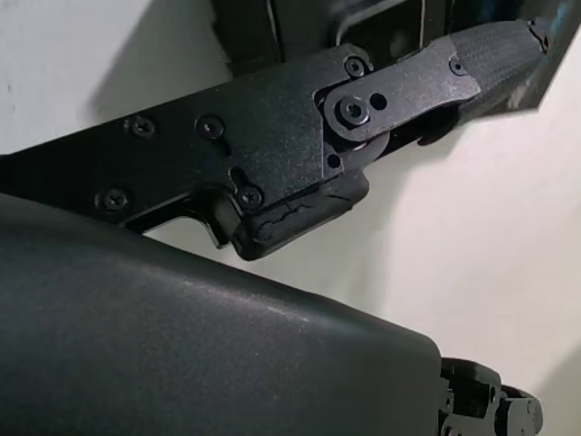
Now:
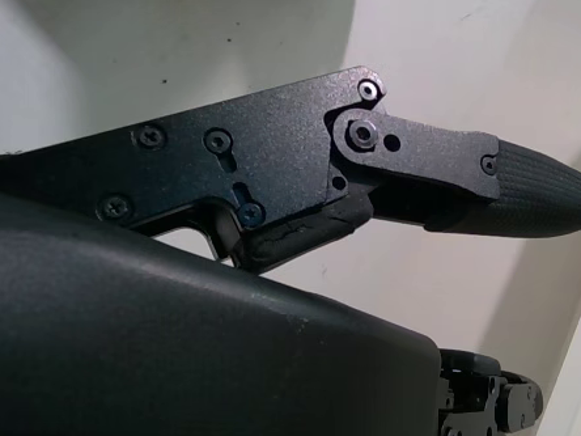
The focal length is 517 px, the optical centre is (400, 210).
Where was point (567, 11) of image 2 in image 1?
out of view
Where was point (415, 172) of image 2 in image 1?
moved
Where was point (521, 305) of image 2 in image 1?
out of view
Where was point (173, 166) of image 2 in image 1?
on the gripper
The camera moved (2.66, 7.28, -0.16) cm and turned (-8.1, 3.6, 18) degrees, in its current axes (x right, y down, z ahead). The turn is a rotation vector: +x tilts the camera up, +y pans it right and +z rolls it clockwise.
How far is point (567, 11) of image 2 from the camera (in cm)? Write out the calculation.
Same point in image 1: out of view, so can't triangulate
Depth by eye ~ 99.5 cm
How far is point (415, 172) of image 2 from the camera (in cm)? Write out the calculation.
Same point in image 1: it moved, so can't triangulate
Depth by eye ~ 9.4 cm
